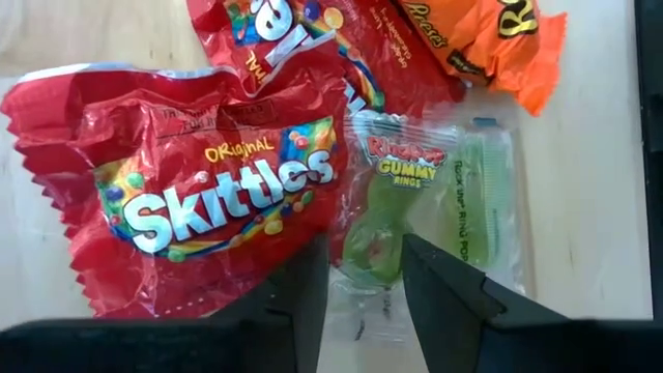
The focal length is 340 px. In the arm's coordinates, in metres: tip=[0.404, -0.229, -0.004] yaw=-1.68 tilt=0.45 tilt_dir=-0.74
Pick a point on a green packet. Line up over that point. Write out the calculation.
Green packet: at (461, 193)
Where the gripper would land: (365, 248)
Offset right in the picture ~ 0.030 m
Offset up in the picture ~ 0.017 m
Picture right, in the arm's axes = (cos(yaw), sin(yaw)) = (cos(-1.68), sin(-1.68)) = (-0.109, -0.994)
Picture up, in the arm's axes = (-sin(yaw), cos(yaw)) = (0.994, -0.109)
Move = offset right * picture right + offset up * picture up = 0.030 * (-0.109, -0.994) + 0.017 * (0.994, -0.109) = (0.014, -0.032) m
New position = tip + move = (0.404, -0.229) + (0.014, -0.032) = (0.418, -0.261) m
Distance to move = sqrt(0.014**2 + (-0.032)**2) = 0.035 m
Lined up already (within 0.02 m)? 0.035 >= 0.02, so no
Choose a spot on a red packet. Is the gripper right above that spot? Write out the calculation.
Red packet: at (188, 167)
Where the gripper would land: (365, 248)
Offset right in the picture ~ -0.051 m
Offset up in the picture ~ 0.024 m
Picture right, in the arm's axes = (cos(yaw), sin(yaw)) = (cos(-1.68), sin(-1.68)) = (-0.109, -0.994)
Picture up, in the arm's axes = (-sin(yaw), cos(yaw)) = (0.994, -0.109)
Move = offset right * picture right + offset up * picture up = -0.051 * (-0.109, -0.994) + 0.024 * (0.994, -0.109) = (0.029, 0.048) m
New position = tip + move = (0.404, -0.229) + (0.029, 0.048) = (0.433, -0.181) m
Distance to move = sqrt(0.029**2 + 0.048**2) = 0.056 m
Lined up (within 0.02 m)? 0.056 >= 0.02, so no
